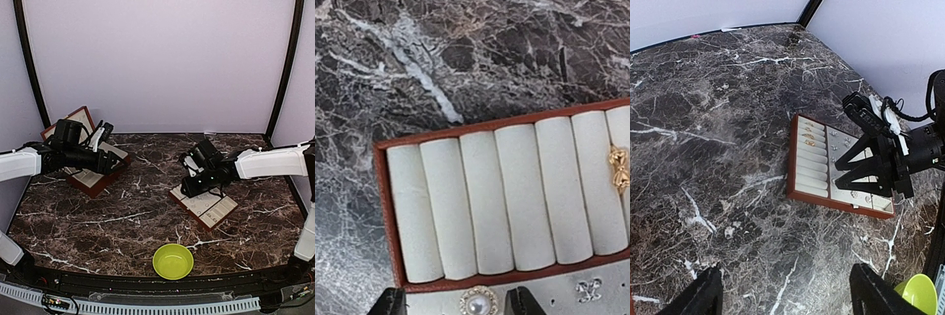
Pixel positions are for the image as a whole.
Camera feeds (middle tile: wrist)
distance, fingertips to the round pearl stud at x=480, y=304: 3.2 cm
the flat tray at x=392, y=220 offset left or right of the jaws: 2.6 cm to the left
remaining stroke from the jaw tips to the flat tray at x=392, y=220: 4.2 cm
